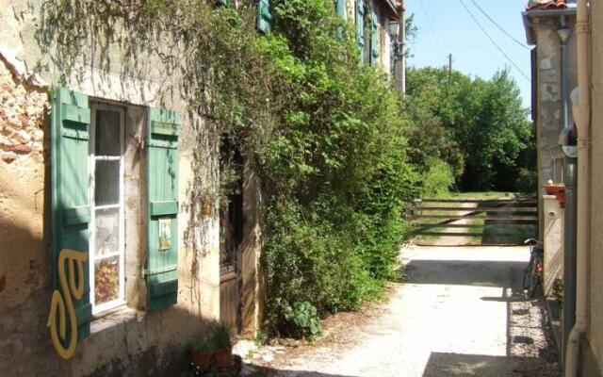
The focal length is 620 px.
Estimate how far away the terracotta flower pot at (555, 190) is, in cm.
871.9
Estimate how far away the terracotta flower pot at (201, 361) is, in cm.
549.2
